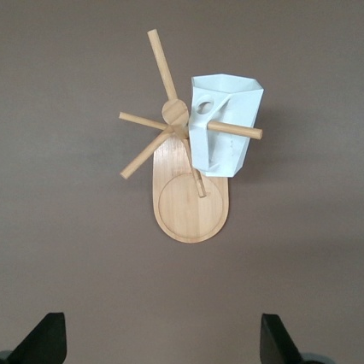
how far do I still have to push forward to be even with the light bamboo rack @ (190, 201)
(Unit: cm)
about 44.4 cm

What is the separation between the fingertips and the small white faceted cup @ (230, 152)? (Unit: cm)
about 24.9 cm

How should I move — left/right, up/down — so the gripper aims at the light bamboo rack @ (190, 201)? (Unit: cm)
right by 2.1 cm / up by 3.7 cm

